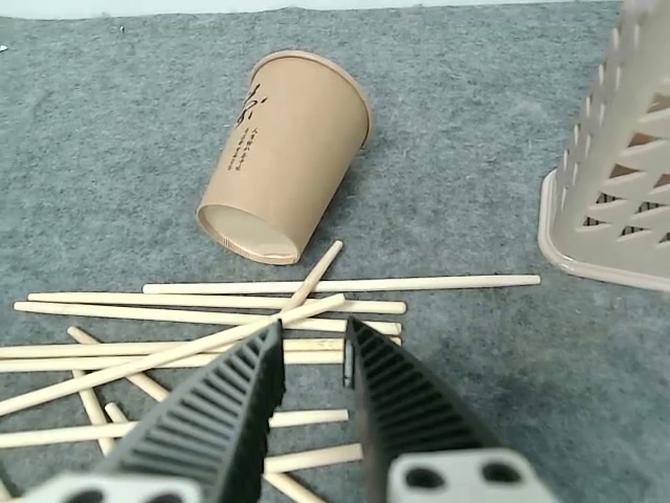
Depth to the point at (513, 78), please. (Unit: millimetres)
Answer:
That's 295 millimetres.
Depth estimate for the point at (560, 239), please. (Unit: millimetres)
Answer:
Depth: 208 millimetres.
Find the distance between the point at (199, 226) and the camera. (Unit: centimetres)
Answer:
Roughly 25.6 centimetres from the viewpoint.
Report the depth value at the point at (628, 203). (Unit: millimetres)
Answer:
Roughly 172 millimetres.
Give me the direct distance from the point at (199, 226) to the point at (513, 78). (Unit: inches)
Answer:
Looks like 8.3 inches.
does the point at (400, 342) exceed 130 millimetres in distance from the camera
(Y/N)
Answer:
Y
